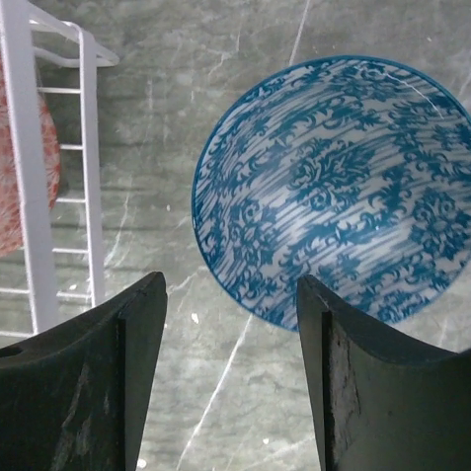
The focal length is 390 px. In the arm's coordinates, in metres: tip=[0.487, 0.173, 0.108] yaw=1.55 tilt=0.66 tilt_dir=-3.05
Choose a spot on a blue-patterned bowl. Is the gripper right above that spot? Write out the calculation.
Blue-patterned bowl: pixel (342, 173)
Where the gripper would land: (245, 251)
Offset right in the picture: about 0.046 m
Offset up in the picture: about 0.036 m
Picture right, in the arm's axes = (cos(yaw), sin(yaw)) = (cos(1.55), sin(1.55)) = (0.021, 1.000)
Picture up, in the arm's axes = (-sin(yaw), cos(yaw)) = (-1.000, 0.021)
Move = offset right * picture right + offset up * picture up = 0.046 * (0.021, 1.000) + 0.036 * (-1.000, 0.021) = (-0.035, 0.047) m
Goal = tip + move = (0.487, 0.173) + (-0.035, 0.047) = (0.452, 0.220) m
Length of the move = sqrt((-0.035)^2 + 0.047^2) = 0.059 m
Lined up (within 0.02 m)? 0.059 >= 0.02, so no
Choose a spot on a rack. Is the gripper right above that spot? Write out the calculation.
Rack: pixel (17, 19)
Where the gripper would land: (245, 251)
Offset right in the picture: about -0.068 m
Offset up in the picture: about 0.089 m
Picture right, in the arm's axes = (cos(yaw), sin(yaw)) = (cos(1.55), sin(1.55)) = (0.021, 1.000)
Picture up, in the arm's axes = (-sin(yaw), cos(yaw)) = (-1.000, 0.021)
Move = offset right * picture right + offset up * picture up = -0.068 * (0.021, 1.000) + 0.089 * (-1.000, 0.021) = (-0.090, -0.066) m
Goal = tip + move = (0.487, 0.173) + (-0.090, -0.066) = (0.397, 0.107) m
Length of the move = sqrt((-0.090)^2 + (-0.066)^2) = 0.112 m
Lined up (within 0.02 m)? 0.112 >= 0.02, so no
